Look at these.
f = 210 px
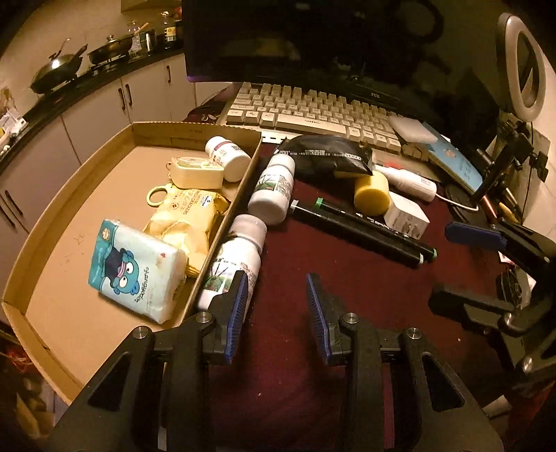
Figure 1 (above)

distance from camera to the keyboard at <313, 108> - 313 mm.
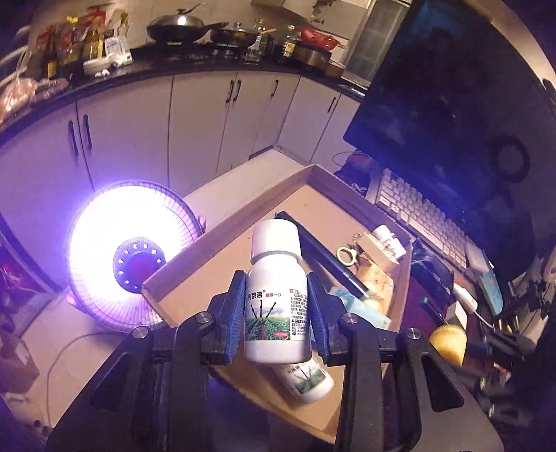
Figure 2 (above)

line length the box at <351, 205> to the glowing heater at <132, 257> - 515 mm.
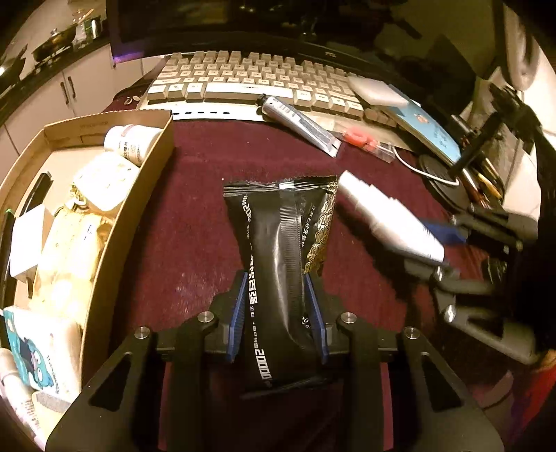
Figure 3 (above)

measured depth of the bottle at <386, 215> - 132 mm.
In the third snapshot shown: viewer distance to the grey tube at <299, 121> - 210 mm.
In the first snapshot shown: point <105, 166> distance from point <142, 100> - 1060 mm.
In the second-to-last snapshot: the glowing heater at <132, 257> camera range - 456 mm.
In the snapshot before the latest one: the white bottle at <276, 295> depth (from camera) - 96 mm.
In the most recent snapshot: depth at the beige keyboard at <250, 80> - 222 mm.
